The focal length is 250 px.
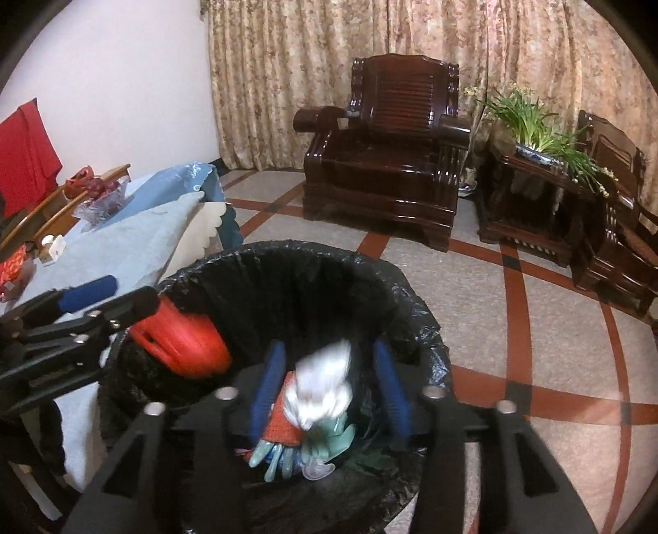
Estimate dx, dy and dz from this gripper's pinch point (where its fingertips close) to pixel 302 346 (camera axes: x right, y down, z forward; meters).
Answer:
(-0.043, 0.064, 0.246)

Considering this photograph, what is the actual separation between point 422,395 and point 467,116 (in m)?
1.856

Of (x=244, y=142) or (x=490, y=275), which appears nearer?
(x=490, y=275)

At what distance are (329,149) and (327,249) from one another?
1.099m

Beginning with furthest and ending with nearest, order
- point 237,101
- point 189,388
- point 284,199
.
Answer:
point 237,101, point 284,199, point 189,388

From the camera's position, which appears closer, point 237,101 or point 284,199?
point 284,199

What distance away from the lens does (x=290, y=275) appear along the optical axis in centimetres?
31.6

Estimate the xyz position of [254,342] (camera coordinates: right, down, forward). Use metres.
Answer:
(-0.116, 0.097, 0.370)

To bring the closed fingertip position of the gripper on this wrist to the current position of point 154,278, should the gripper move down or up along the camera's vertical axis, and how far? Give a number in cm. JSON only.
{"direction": "up", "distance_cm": 3.9}

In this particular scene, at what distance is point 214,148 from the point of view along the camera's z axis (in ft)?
7.388

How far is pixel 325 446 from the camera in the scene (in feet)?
1.037

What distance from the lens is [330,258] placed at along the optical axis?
0.288 metres

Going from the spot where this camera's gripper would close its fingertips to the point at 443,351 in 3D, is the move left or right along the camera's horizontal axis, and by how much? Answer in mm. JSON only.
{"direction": "right", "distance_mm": 92}

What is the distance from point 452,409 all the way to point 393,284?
0.182m

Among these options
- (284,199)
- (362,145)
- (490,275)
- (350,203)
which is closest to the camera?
(490,275)

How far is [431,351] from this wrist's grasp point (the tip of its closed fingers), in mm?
104

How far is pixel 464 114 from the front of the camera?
1.243 meters

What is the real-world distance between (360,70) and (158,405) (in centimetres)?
186.4

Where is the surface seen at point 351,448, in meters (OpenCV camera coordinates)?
(0.032, 0.249, 0.312)

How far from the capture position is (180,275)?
0.928 feet

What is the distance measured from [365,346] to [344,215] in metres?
1.254

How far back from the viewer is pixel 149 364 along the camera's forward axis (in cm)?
23.4

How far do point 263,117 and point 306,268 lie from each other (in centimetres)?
227.2

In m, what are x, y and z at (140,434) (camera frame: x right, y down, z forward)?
(-0.059, 0.049, 0.051)

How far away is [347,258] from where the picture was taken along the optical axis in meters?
0.281

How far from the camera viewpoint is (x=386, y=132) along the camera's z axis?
140.6cm

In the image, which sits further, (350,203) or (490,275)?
(350,203)
